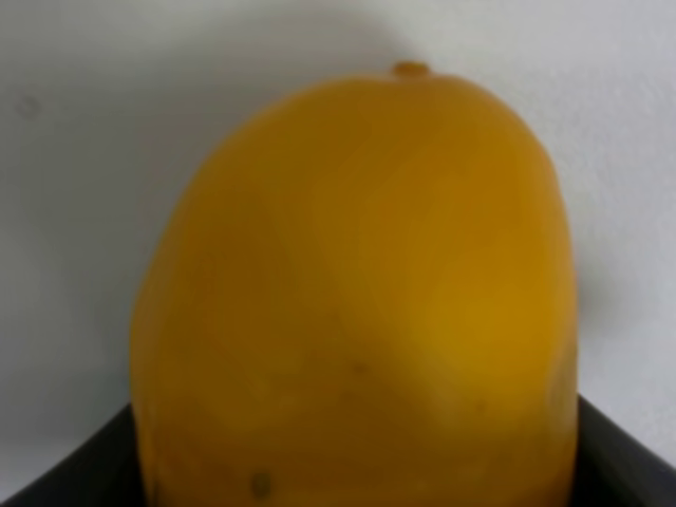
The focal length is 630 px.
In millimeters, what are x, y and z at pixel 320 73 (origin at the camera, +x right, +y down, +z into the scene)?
(-2, -30, 104)

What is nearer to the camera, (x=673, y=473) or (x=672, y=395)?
(x=673, y=473)

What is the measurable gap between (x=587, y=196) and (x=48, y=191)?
3.60 inches

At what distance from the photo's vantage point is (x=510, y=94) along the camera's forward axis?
0.107m

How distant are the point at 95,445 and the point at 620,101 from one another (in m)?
0.102

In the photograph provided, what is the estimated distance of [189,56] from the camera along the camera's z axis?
0.102 metres

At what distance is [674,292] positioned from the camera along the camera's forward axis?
117 mm

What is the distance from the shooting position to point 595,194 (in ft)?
0.365

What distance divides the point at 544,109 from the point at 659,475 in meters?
0.059

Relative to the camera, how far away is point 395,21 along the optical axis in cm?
10.2

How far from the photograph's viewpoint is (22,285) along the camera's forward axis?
0.362 ft

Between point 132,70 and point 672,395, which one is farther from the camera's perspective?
point 672,395

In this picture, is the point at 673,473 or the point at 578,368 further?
the point at 578,368

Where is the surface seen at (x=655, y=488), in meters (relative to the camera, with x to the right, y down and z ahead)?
(0.047, 0.034, 0.094)

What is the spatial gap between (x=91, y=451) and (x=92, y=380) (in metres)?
0.018

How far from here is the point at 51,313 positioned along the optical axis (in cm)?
11.2

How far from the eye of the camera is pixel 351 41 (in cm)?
10.2

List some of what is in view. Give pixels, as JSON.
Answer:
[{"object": "mango", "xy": [359, 307]}]
